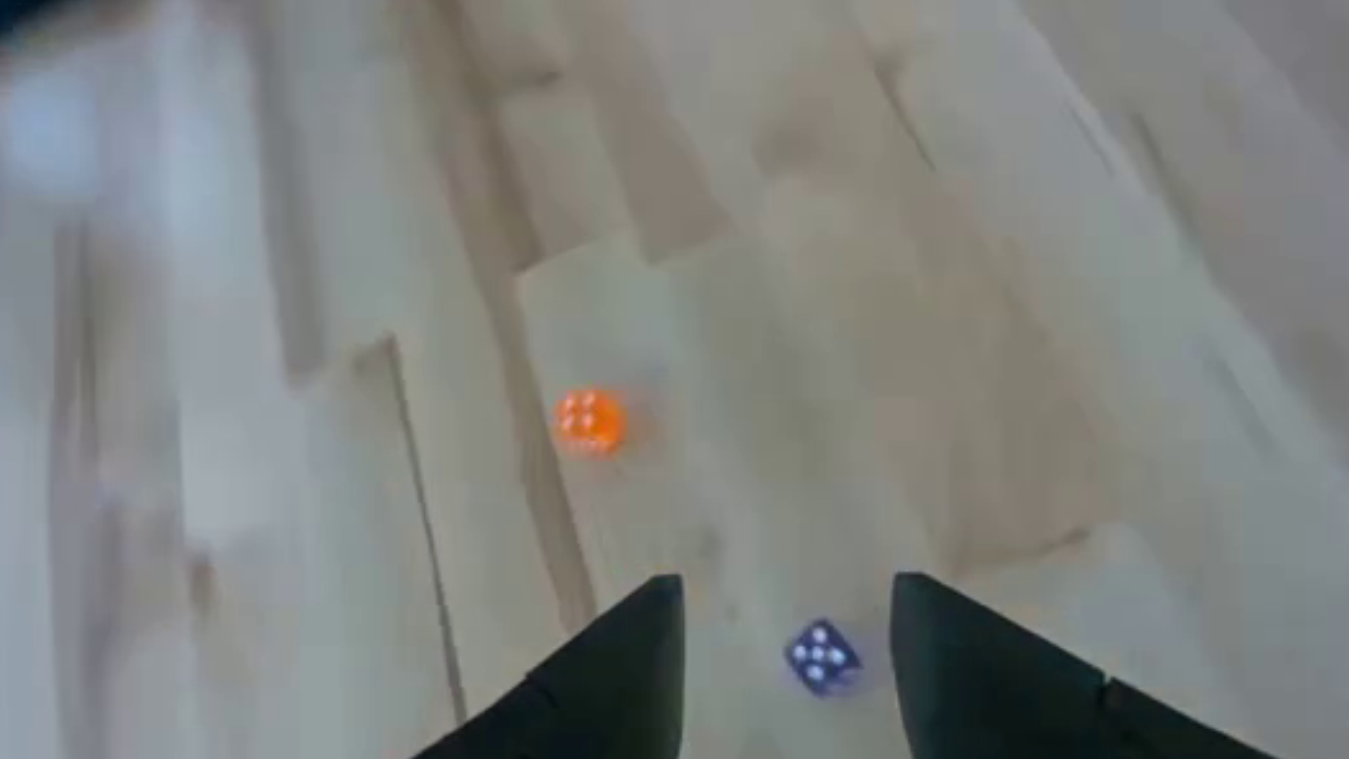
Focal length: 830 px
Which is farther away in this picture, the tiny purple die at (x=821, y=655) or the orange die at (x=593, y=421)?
the orange die
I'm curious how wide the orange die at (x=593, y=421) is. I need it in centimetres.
about 2 centimetres
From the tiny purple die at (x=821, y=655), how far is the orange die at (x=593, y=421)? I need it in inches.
about 3 inches
